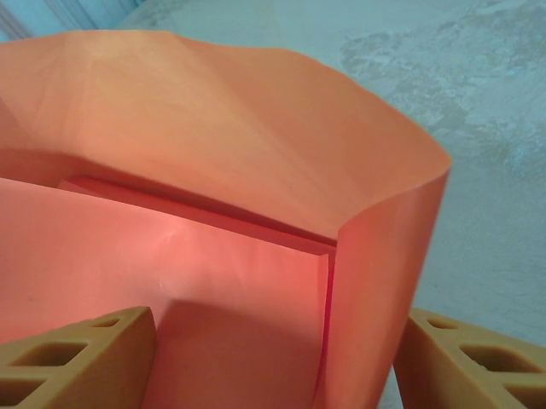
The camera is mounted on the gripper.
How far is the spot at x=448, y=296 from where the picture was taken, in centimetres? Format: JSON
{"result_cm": 22.3}

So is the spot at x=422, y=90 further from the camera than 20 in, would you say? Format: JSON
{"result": false}

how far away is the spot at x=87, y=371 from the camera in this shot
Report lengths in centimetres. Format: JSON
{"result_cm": 6.3}

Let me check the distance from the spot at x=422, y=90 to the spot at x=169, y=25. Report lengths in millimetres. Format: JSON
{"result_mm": 432}

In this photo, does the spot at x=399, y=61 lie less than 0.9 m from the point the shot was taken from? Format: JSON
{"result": true}

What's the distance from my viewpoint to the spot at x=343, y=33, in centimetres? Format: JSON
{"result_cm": 41.1}

